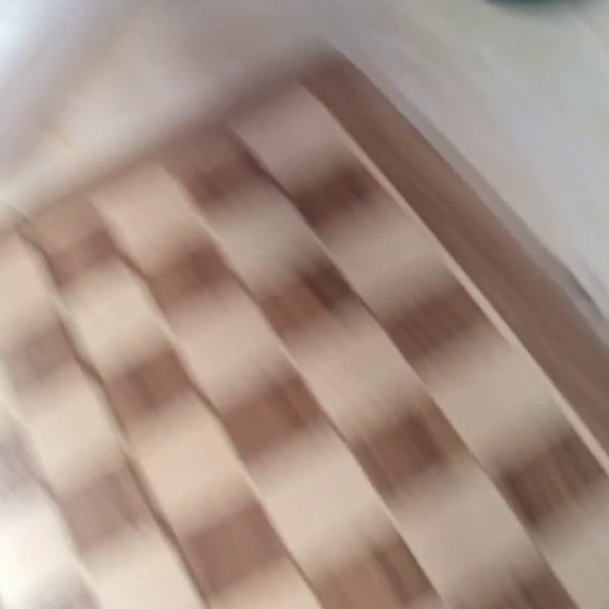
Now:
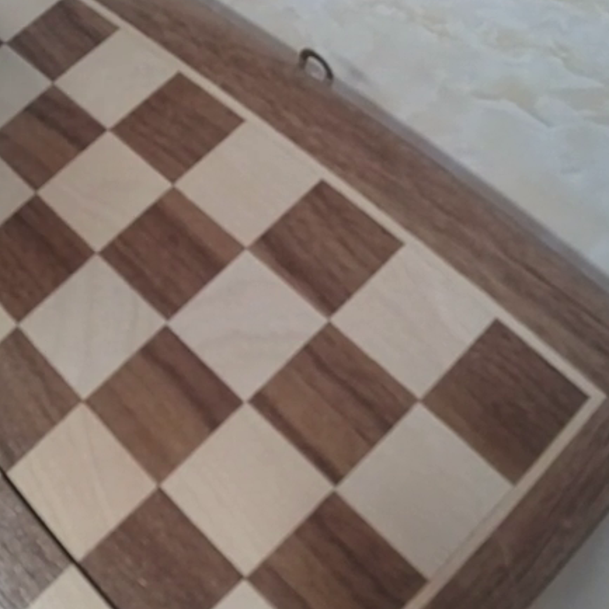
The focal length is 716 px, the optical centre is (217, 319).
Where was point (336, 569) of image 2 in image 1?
out of view
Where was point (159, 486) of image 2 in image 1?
out of view
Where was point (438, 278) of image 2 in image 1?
out of view
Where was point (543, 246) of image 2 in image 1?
out of view
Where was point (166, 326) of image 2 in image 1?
[391, 520]
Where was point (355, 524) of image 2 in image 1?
out of view
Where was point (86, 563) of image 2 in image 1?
out of view
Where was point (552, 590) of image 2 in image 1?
out of view
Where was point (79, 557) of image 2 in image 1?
out of view
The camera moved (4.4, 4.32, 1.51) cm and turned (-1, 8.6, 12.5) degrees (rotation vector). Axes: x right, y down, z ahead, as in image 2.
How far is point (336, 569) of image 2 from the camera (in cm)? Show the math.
Match in image 1: out of view, so can't triangulate
Depth by eye ≈ 15.9 cm
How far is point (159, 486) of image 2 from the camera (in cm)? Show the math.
Match in image 1: out of view, so can't triangulate
Depth by eye ≈ 17.3 cm
